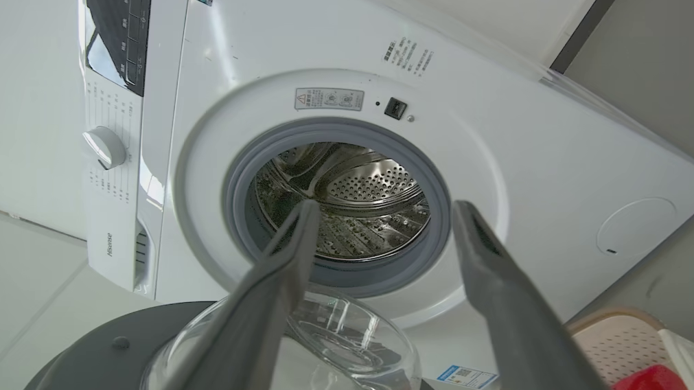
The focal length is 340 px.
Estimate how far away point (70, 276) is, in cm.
115.2
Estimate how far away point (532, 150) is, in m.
0.422
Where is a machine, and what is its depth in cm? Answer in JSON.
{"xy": [279, 95], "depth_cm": 41.0}
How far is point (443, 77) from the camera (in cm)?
37.4
